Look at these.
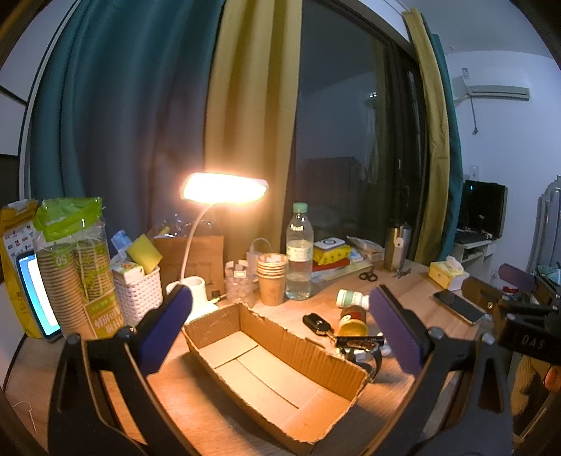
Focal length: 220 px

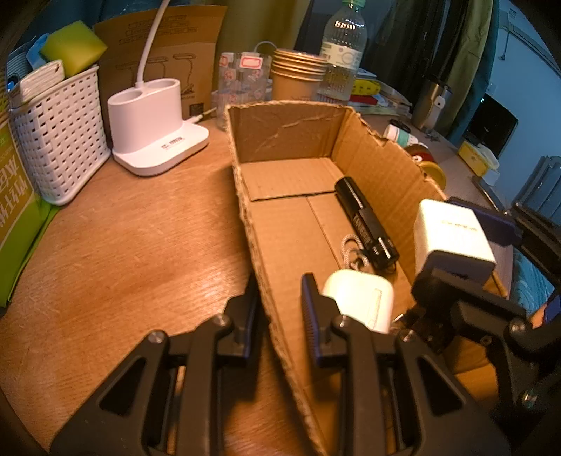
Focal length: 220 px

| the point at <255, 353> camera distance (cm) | 11 |
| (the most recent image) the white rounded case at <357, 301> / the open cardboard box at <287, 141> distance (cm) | 16 |
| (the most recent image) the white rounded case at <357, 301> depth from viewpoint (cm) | 11 |
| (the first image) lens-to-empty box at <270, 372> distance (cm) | 28 |
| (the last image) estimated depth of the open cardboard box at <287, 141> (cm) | 20 |
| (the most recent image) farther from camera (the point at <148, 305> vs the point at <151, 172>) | point at <151, 172> |
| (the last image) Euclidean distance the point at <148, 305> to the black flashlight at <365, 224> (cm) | 17 |
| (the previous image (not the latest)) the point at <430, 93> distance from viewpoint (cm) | 90 |
